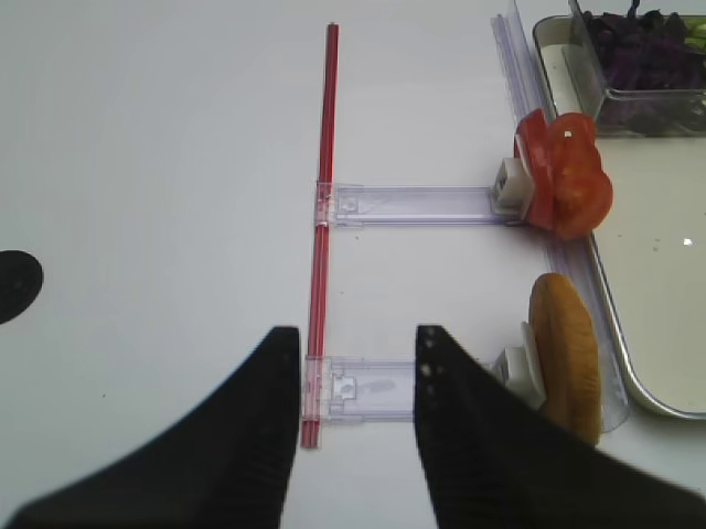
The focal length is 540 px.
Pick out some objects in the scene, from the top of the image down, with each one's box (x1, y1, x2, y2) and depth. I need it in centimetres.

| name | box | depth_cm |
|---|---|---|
| clear plastic container | [565, 0, 706, 137] | 42.7 |
| white tray | [533, 18, 706, 420] | 38.5 |
| red rod | [301, 23, 339, 449] | 31.9 |
| red tomato | [515, 110, 612, 239] | 35.9 |
| clear plastic rail | [317, 184, 520, 227] | 41.2 |
| black round disc | [0, 250, 43, 324] | 38.2 |

